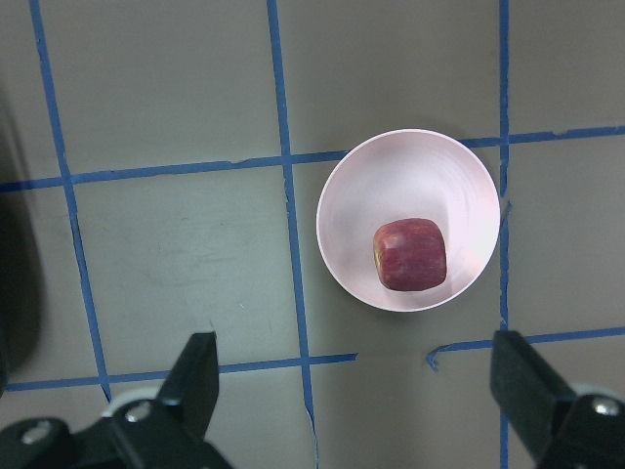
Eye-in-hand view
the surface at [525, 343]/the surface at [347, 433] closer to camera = the surface at [525, 343]
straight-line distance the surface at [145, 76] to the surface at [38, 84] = 110 millimetres
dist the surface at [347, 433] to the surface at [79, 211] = 405 millimetres
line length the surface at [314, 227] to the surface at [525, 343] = 386 millimetres
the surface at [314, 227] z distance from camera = 510 millimetres
